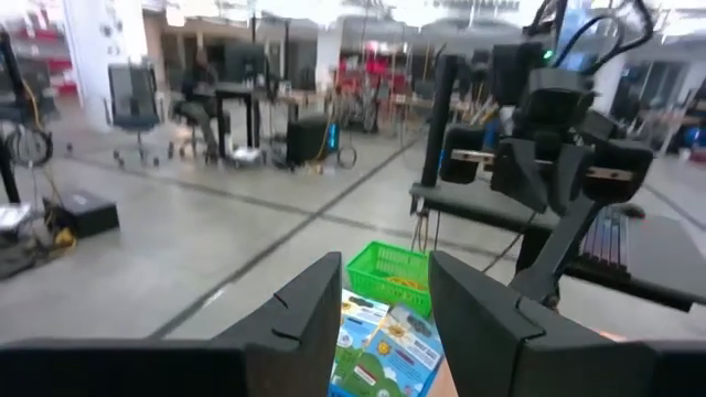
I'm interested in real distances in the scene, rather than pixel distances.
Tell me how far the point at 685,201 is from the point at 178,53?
6582mm

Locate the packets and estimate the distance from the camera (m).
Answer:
[381,347], 0.374 m

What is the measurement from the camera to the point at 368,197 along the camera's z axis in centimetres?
371.7

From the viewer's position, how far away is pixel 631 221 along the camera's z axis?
1.16 metres

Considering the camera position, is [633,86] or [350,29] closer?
[633,86]

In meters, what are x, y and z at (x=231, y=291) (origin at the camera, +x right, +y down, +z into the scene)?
(-0.775, 0.554, 2.205)

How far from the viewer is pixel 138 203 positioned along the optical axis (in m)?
3.31

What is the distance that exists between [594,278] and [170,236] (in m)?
2.80

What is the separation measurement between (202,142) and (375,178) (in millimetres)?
2491

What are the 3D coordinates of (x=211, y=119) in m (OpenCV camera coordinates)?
(-1.861, -1.060, 4.566)

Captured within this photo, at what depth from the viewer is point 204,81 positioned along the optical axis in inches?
168.78

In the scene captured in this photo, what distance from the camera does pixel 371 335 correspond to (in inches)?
15.01

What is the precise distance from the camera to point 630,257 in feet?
3.01

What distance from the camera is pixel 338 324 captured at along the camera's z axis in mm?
93

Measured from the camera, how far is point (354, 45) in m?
5.02

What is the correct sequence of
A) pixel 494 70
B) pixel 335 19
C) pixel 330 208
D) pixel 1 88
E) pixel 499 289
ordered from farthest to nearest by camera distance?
1. pixel 335 19
2. pixel 330 208
3. pixel 1 88
4. pixel 494 70
5. pixel 499 289

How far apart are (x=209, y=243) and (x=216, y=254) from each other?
0.20m

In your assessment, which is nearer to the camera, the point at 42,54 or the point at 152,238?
the point at 152,238
